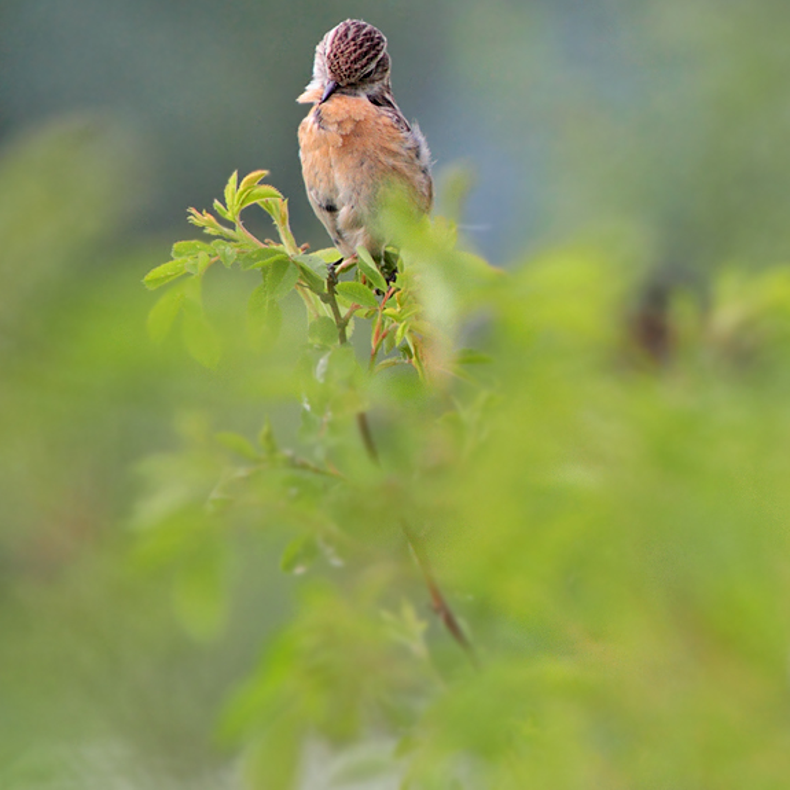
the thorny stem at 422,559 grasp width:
0.004 m
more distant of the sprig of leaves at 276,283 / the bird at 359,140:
the bird
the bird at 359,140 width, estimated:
0.057 m
